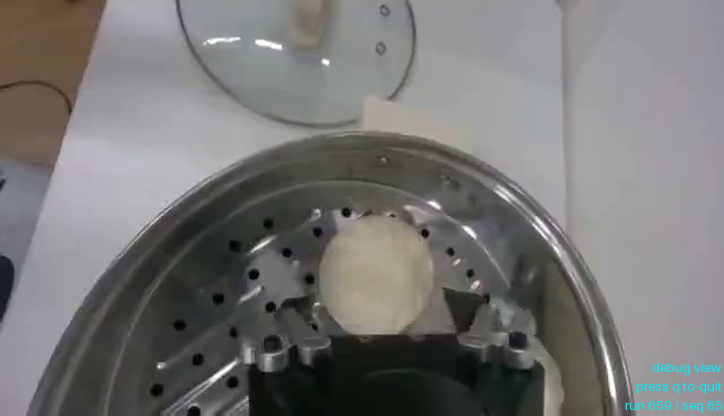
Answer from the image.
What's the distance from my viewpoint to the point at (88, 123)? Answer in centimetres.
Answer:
Close to 34.8 cm.
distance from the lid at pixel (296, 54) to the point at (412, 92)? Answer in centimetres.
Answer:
Around 14.9 cm.
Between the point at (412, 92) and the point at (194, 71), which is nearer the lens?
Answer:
The point at (194, 71) is in front.
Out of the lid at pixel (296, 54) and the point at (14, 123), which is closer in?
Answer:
The lid at pixel (296, 54), it seems.
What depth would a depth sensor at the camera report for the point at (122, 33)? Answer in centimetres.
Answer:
Roughly 37.5 cm.
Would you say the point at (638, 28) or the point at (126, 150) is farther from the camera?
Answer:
The point at (638, 28) is farther.
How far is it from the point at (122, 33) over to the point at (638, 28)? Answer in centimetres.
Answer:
Looks like 60.6 cm.
